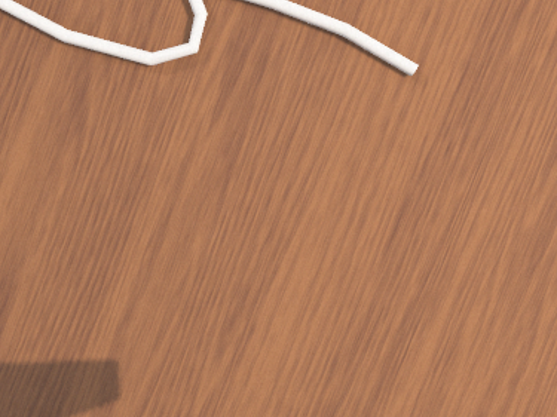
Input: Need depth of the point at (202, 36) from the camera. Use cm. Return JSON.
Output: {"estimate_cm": 20.6}
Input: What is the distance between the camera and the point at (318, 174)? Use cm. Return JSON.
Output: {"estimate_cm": 21.4}
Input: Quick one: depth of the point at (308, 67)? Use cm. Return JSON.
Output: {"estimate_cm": 20.9}
